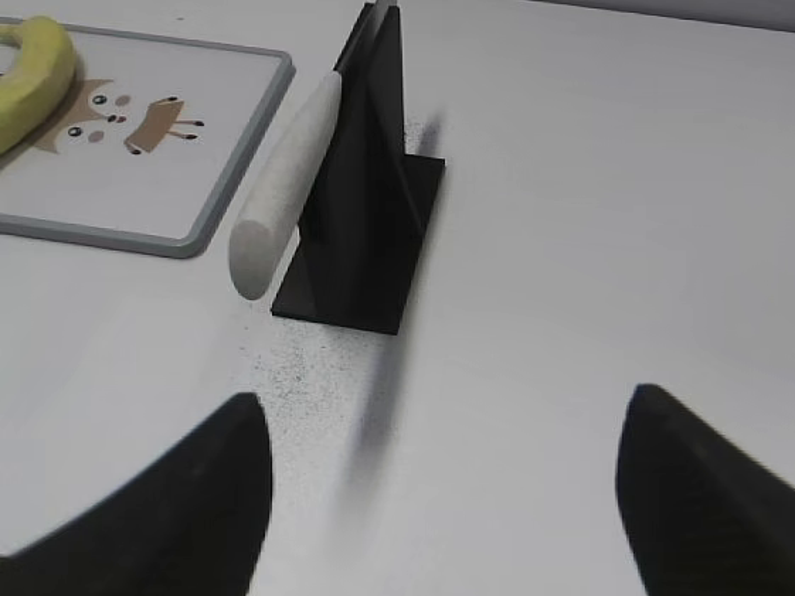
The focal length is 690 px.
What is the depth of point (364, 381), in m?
0.397
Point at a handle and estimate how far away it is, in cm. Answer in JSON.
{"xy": [262, 230], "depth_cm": 26.3}
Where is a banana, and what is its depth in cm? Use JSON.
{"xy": [33, 88], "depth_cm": 49.6}
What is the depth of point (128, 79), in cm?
55.1
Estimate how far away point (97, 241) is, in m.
0.452
